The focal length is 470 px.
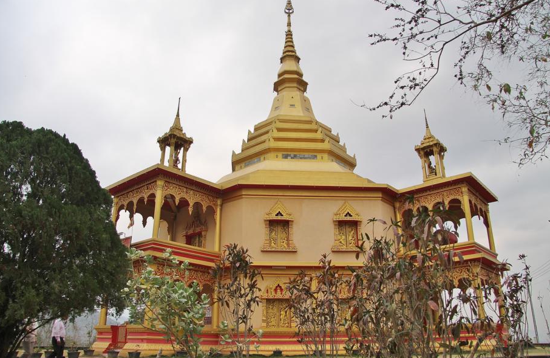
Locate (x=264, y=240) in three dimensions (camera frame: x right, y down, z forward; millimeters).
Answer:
(-402, 2324, 17776)

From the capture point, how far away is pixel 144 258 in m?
6.44

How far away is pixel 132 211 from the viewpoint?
60.2 feet

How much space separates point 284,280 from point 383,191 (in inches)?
211

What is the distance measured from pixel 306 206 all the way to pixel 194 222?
4.86 m

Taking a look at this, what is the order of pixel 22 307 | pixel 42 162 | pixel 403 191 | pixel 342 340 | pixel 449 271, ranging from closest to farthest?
pixel 449 271
pixel 22 307
pixel 42 162
pixel 342 340
pixel 403 191

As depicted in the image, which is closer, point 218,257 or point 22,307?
point 22,307

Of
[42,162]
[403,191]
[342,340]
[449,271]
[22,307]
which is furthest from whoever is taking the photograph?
[403,191]

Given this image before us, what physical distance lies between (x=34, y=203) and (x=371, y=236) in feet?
41.9

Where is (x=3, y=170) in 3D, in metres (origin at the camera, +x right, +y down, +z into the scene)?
(-5.71, -0.18, 9.84)

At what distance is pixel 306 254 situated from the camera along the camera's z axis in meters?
17.8

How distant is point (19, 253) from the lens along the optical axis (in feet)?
31.6

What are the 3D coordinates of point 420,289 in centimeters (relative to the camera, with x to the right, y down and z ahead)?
(158, 119, 507)

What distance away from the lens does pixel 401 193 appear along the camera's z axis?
63.3ft

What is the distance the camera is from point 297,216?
59.9 feet

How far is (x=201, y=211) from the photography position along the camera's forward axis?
19697 millimetres

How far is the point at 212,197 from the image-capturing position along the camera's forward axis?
61.2ft

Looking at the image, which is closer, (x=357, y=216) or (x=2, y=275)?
(x=2, y=275)

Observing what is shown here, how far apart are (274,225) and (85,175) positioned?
845 centimetres

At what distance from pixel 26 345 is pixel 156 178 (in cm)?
678

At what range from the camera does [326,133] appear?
79.7ft

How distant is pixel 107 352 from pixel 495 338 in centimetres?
1317

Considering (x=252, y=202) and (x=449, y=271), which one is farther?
(x=252, y=202)
